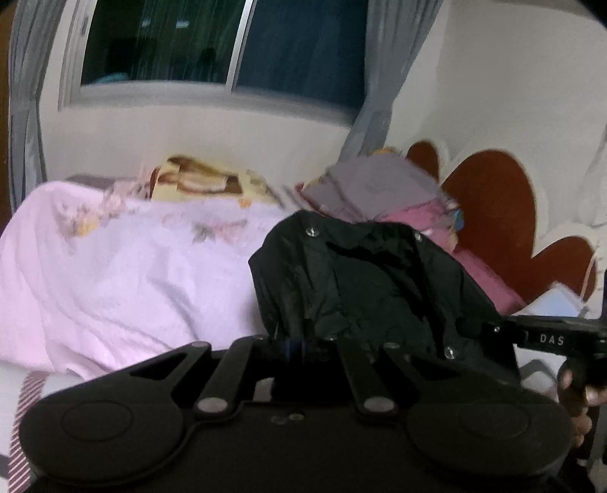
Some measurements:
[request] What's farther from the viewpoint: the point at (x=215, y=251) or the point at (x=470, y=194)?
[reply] the point at (x=470, y=194)
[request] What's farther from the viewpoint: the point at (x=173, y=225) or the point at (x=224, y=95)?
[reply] the point at (x=224, y=95)
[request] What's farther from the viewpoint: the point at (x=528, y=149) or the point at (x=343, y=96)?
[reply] the point at (x=343, y=96)
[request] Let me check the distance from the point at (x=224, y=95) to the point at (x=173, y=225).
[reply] 1.12 metres
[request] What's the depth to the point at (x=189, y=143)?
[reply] 1.25 metres
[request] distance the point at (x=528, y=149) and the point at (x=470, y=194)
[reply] 0.42 metres
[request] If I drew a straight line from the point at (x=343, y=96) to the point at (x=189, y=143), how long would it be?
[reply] 0.91 metres
